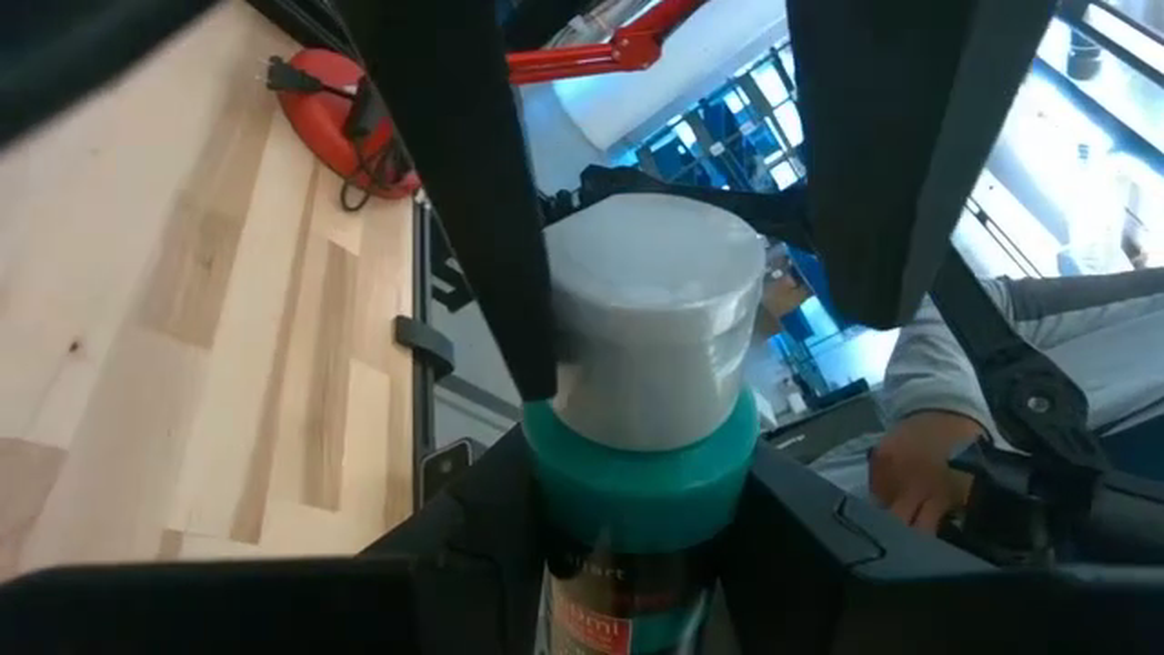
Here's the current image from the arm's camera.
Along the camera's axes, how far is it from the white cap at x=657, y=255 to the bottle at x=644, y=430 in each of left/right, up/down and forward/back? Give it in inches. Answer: 0.0 inches to the left, then 0.8 inches down, then 0.2 inches forward
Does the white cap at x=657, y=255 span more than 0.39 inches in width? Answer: yep
